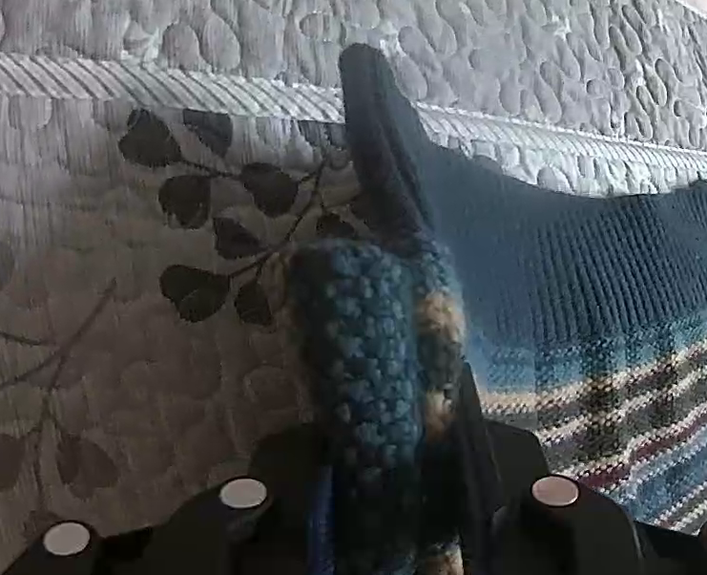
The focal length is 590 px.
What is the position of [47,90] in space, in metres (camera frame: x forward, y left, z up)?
(0.188, 0.116, 0.070)

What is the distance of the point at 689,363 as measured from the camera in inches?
12.44

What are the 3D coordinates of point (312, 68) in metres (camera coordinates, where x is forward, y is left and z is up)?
(0.244, 0.019, 0.096)

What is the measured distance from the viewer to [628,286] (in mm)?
297

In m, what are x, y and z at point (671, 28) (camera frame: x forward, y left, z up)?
(0.404, -0.267, 0.214)

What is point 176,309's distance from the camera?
20.3cm

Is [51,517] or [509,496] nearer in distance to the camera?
[509,496]

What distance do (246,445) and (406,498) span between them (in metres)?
0.125

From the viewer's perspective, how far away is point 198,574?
6.6 centimetres

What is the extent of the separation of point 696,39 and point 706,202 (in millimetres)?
175

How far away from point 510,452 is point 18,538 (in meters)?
0.172

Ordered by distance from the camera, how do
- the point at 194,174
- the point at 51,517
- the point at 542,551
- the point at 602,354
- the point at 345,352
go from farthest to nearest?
the point at 602,354 → the point at 194,174 → the point at 51,517 → the point at 345,352 → the point at 542,551

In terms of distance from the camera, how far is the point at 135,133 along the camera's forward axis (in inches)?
8.04

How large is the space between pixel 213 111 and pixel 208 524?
0.181 metres

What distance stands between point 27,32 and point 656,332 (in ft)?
1.130

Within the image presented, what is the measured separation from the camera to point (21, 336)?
177mm

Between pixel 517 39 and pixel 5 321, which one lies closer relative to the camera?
pixel 5 321

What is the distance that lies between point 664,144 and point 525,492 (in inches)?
15.13

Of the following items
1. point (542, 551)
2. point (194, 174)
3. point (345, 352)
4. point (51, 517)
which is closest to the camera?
point (542, 551)

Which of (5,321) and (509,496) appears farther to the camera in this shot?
(5,321)

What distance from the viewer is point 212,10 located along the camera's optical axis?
0.222m

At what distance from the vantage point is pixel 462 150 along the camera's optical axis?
0.279 meters

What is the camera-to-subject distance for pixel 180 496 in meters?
0.194
